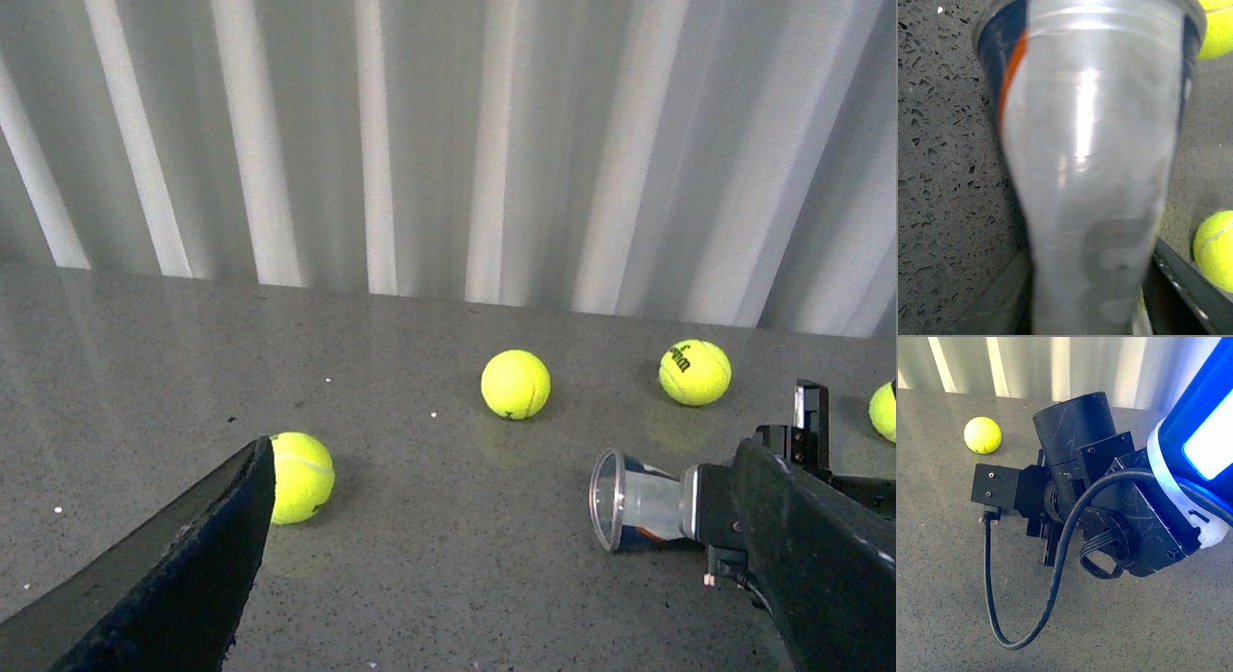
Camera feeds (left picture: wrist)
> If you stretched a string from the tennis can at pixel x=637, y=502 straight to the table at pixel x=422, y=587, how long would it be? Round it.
16 cm
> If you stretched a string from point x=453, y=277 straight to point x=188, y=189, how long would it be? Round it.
36 cm
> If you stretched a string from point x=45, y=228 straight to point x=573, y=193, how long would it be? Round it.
71 cm
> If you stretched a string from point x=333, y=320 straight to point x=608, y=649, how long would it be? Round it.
49 cm
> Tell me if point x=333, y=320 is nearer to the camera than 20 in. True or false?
False
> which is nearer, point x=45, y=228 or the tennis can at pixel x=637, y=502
The tennis can at pixel x=637, y=502
